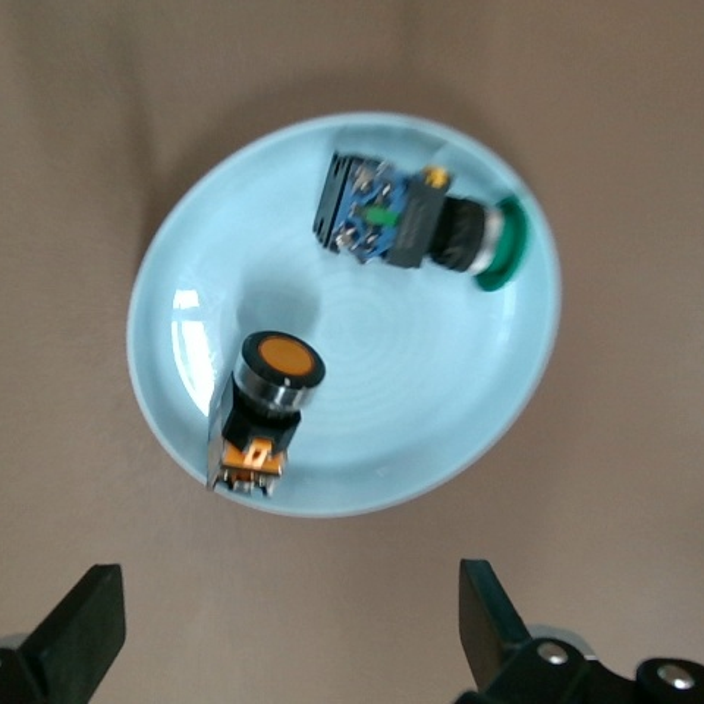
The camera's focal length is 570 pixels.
Q1. Estimate the camera's range to the orange switch. Use inches.
A1. 8.7 in.

Q2. How much is the width of the light blue plate (inches)?
A2. 7.2 in.

Q3. camera to the light blue plate distance pls
Use inches.
A3. 11.3 in.

